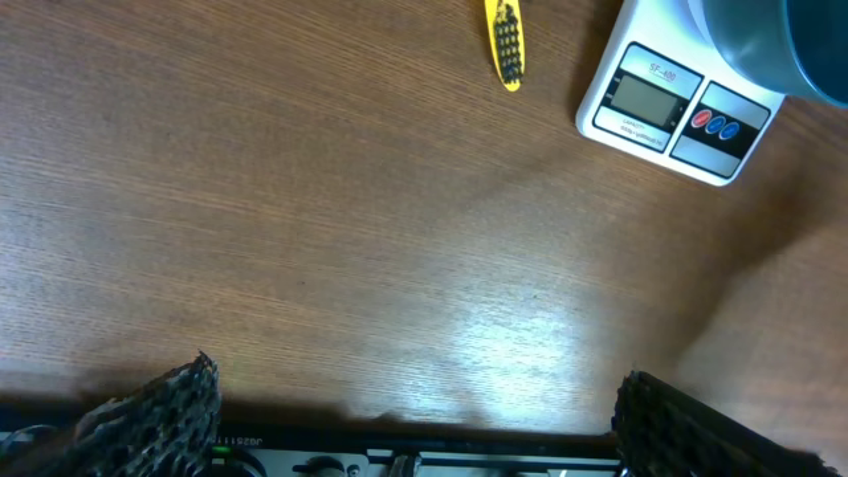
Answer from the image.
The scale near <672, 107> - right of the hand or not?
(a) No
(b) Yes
b
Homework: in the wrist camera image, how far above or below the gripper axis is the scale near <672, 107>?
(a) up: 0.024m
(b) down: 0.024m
a
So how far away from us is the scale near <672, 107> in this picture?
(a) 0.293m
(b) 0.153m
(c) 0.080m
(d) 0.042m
a
